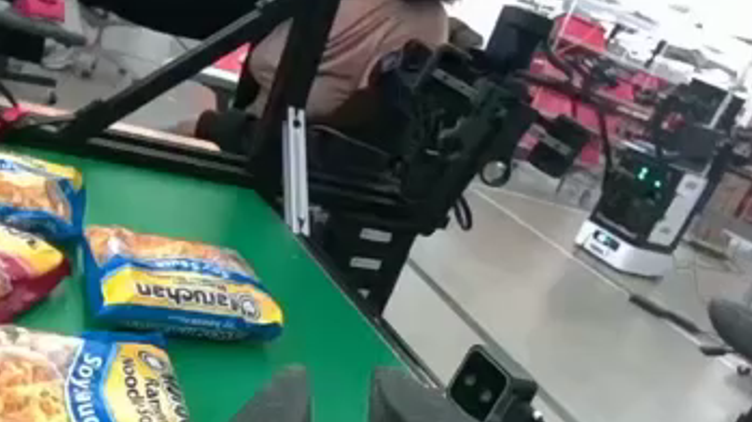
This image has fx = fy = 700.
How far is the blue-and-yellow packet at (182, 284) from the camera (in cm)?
49.0
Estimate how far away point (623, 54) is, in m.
4.139
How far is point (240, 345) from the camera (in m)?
0.493
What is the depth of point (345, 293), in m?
0.616
